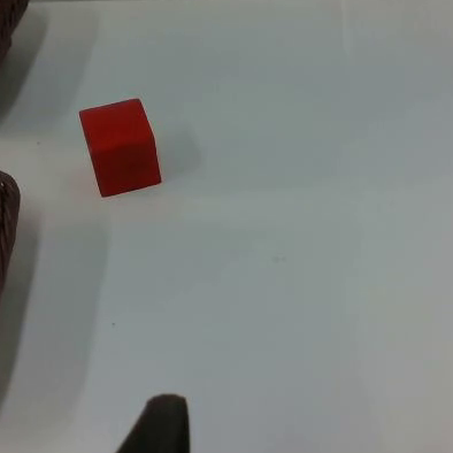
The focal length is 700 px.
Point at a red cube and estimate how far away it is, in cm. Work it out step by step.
Location: (120, 146)
Endpoints: (111, 104), (132, 189)
Apparent size = sqrt((132 - 111)^2 + (189 - 104)^2) = 88 px
Physical size ≈ 6.7 cm
Distance from the camera = focal length * physical size / apparent size = 700 * 6.7 / 88 = 53.3 cm
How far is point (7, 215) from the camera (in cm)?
44.9
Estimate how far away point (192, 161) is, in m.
0.566
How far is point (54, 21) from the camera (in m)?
0.708
